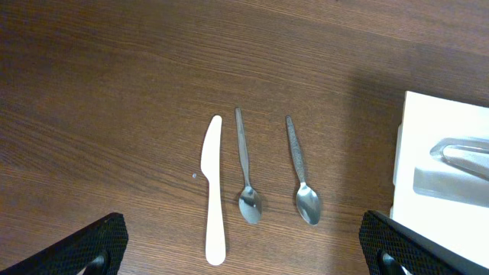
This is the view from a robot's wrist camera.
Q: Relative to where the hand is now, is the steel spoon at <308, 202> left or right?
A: right
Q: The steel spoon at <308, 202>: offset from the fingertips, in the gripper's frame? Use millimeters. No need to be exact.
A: right 76mm, down 127mm, forward 163mm
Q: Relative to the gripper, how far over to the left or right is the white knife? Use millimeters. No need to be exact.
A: left 42mm
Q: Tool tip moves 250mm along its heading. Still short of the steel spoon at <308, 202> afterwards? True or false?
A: false
